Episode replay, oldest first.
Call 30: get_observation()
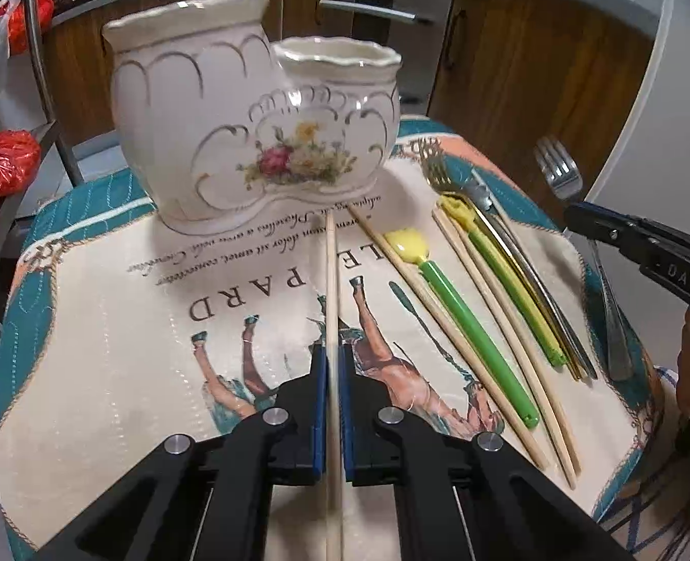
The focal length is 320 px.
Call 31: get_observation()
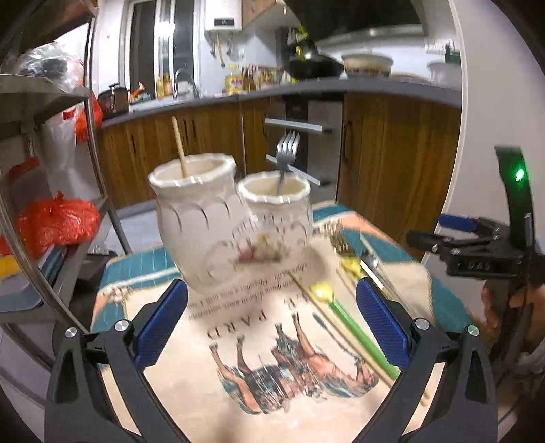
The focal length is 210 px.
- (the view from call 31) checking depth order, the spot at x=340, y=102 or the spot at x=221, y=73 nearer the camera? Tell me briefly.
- The spot at x=340, y=102, by the look of it.
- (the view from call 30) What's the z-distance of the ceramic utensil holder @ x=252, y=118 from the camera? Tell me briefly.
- It's about 0.128 m away.
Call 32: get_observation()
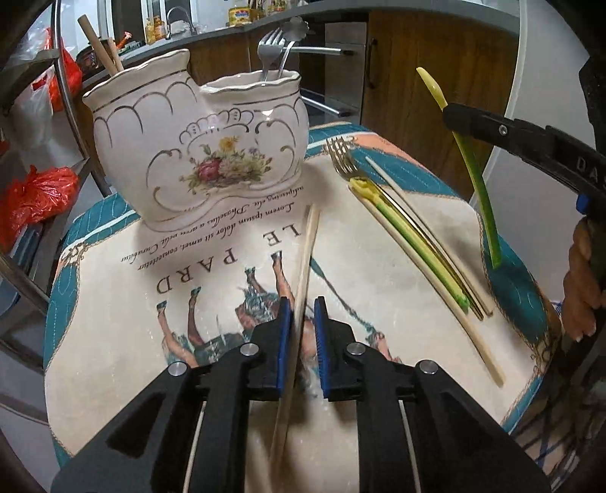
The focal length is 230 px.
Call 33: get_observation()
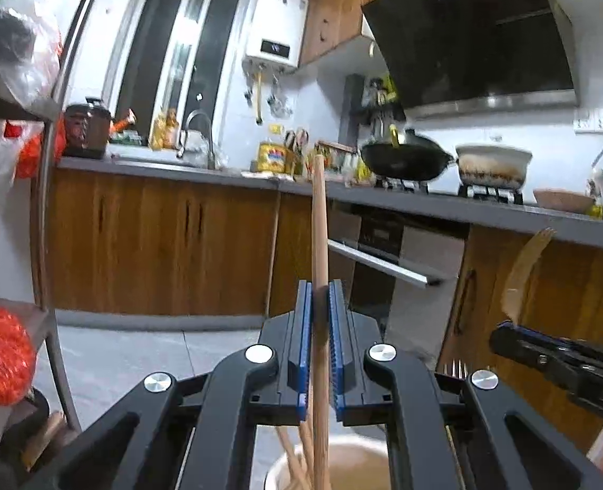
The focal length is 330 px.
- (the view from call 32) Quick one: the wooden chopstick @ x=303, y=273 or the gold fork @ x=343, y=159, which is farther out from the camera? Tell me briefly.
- I think the gold fork.
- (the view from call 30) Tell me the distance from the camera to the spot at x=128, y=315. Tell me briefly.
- 0.134 m, roughly.
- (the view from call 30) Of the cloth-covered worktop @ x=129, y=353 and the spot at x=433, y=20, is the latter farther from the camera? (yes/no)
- Yes
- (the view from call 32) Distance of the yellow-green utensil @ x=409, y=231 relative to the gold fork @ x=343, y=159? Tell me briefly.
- It's about 0.115 m.
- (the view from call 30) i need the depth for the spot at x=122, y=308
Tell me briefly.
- Estimated at 0.135 m.
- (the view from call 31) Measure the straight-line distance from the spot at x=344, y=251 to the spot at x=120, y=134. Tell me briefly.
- Estimated: 1.541 m.
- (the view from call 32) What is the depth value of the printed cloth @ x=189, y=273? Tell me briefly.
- Estimated at 0.145 m.
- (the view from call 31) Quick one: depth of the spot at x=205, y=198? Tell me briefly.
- Around 0.165 m.
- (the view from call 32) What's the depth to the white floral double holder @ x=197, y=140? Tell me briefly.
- I'd estimate 0.131 m.
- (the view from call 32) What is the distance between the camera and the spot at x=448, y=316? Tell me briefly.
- I'd say 0.120 m.
